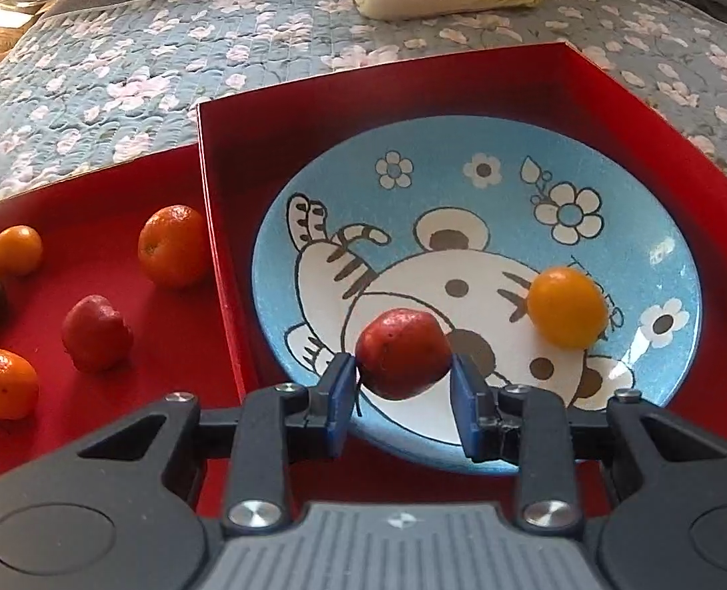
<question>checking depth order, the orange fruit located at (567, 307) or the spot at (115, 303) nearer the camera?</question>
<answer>The orange fruit located at (567, 307)</answer>
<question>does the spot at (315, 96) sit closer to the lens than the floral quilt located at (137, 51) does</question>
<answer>Yes</answer>
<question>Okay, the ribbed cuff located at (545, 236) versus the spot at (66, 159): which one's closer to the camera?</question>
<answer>Not in this picture</answer>
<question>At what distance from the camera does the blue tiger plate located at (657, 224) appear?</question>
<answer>21.6 cm</answer>
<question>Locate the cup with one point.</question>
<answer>Cup not visible</answer>
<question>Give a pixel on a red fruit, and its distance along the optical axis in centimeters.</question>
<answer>(403, 353), 14.3 cm</answer>
